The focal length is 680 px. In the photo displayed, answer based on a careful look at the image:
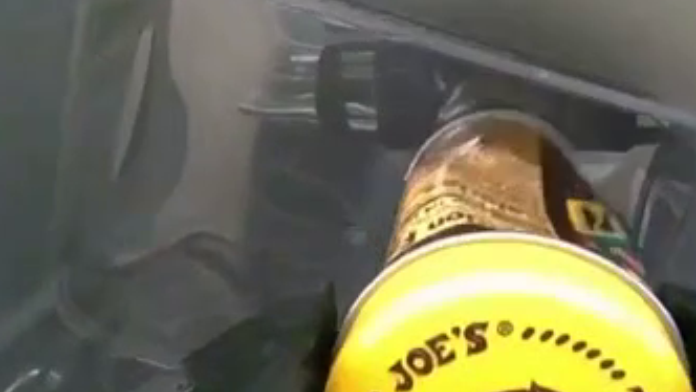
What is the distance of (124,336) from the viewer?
234 millimetres

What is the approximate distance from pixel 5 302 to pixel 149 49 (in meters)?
0.084

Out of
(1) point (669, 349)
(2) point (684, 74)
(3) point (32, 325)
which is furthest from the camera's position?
(3) point (32, 325)

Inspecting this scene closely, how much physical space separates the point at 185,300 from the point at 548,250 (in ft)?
0.533

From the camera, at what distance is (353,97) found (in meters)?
0.195

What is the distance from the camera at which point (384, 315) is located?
0.084 m

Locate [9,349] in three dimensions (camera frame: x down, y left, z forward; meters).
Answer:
(0.044, 0.097, 0.210)

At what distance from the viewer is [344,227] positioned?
0.679 feet

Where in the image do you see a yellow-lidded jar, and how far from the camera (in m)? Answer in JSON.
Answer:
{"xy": [506, 388], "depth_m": 0.081}

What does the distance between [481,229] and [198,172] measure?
0.449 ft

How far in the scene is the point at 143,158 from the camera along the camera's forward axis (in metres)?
0.213

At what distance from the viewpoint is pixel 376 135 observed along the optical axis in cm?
19.7

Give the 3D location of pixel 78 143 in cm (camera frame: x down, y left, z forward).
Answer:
(-1.5, 7.8, 21.2)

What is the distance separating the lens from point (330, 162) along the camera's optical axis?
202 mm

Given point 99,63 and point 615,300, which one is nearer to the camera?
point 615,300

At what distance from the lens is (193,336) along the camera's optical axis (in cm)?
22.9

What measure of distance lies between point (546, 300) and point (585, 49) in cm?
12.2

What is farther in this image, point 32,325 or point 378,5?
point 32,325
